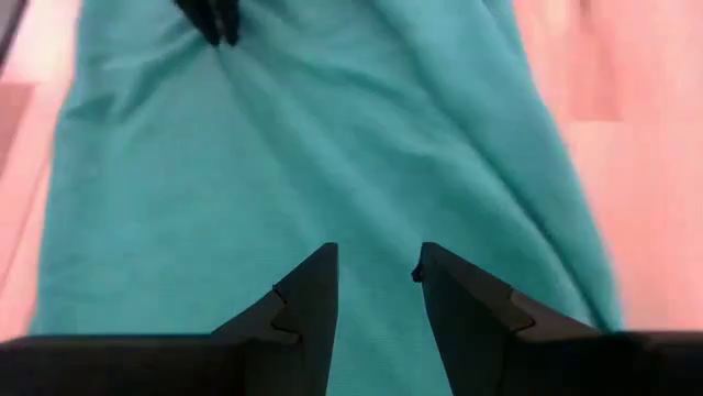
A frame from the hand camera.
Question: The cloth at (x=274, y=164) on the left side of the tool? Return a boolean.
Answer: true

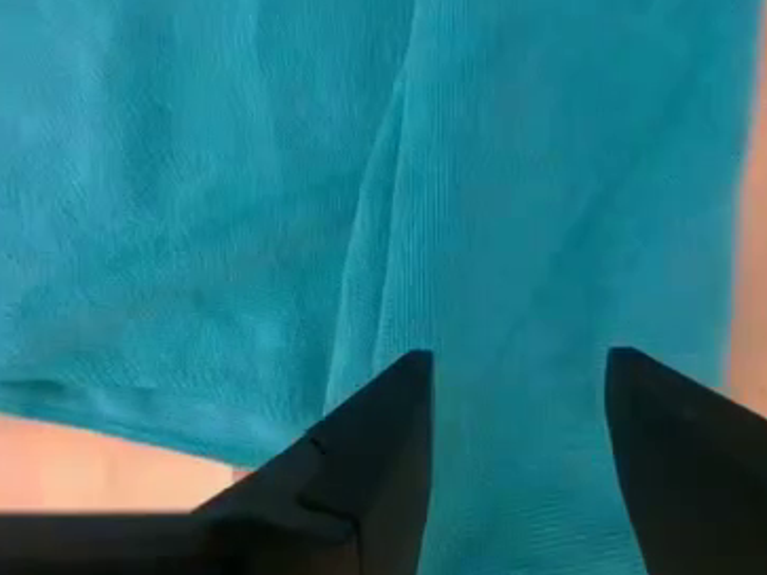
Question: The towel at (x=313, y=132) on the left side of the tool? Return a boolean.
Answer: true

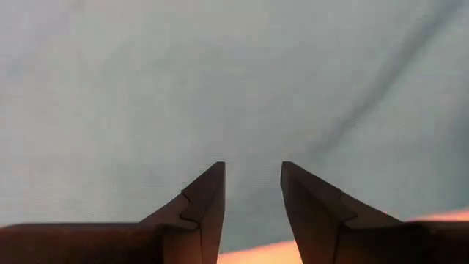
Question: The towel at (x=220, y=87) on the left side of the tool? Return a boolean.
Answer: true

